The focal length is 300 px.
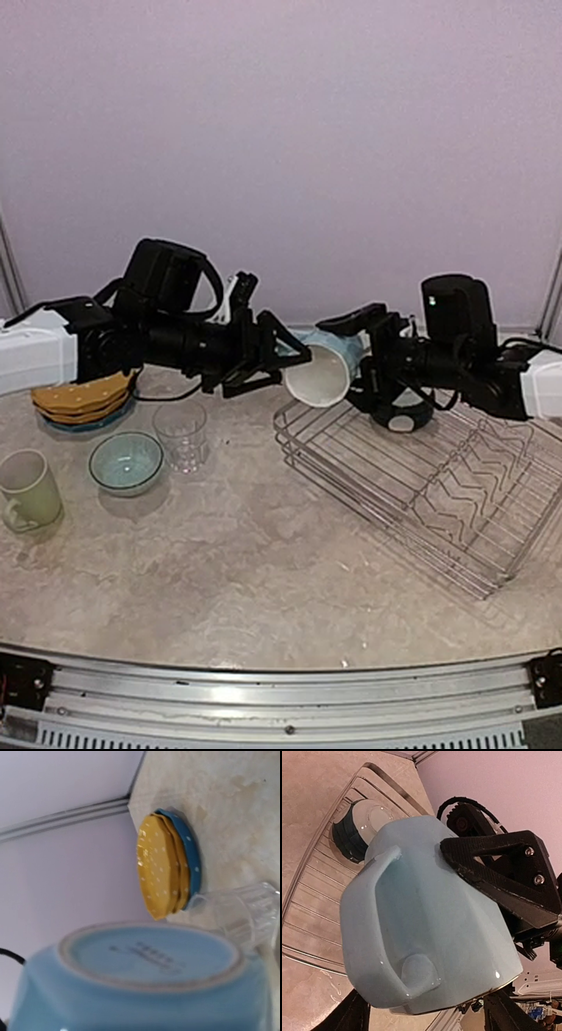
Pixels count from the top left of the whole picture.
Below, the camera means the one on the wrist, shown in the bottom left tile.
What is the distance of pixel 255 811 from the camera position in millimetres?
323

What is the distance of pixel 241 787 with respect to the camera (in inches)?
13.10

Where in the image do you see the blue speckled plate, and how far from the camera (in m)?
(190, 861), 0.471 m

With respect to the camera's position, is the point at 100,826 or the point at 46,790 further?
the point at 100,826

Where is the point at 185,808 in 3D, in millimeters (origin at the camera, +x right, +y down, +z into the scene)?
(76, -136, 482)

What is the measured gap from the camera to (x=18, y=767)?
52.3 cm

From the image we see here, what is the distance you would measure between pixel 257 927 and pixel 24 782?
0.52m

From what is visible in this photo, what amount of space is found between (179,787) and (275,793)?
220 millimetres

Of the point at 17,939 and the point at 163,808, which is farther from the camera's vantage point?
the point at 17,939

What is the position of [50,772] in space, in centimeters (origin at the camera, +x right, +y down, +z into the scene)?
(-18.3, -24.5, 57.4)

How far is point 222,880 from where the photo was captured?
0.44 metres

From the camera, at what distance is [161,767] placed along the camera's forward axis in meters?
0.52

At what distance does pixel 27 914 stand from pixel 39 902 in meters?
0.04

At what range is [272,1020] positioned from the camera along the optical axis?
393 millimetres

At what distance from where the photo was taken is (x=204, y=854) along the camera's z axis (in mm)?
466

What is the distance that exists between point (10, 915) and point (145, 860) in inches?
14.41

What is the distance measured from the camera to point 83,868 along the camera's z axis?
769mm
